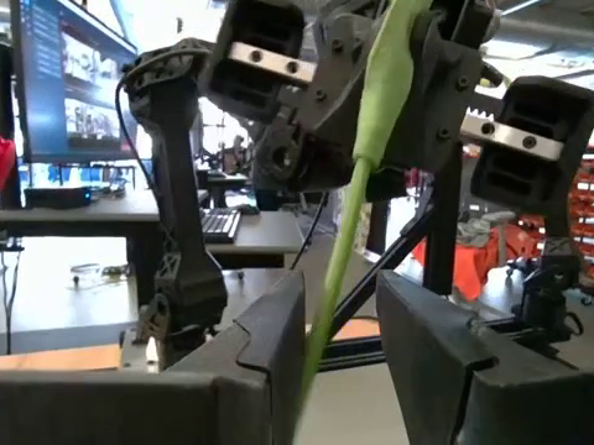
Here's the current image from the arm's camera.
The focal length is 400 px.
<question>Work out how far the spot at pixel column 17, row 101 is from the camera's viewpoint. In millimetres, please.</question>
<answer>861 millimetres from the camera.</answer>
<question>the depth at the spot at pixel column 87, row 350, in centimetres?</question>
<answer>Depth: 58.2 centimetres.</answer>
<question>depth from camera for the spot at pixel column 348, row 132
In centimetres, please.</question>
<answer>I'd estimate 17.2 centimetres.</answer>
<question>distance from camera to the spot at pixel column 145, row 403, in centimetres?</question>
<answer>3.4 centimetres or so.</answer>
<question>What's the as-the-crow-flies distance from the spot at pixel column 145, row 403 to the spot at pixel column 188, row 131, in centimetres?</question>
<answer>~47.1 centimetres</answer>
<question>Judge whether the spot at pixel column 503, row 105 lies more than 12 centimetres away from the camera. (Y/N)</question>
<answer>Y</answer>
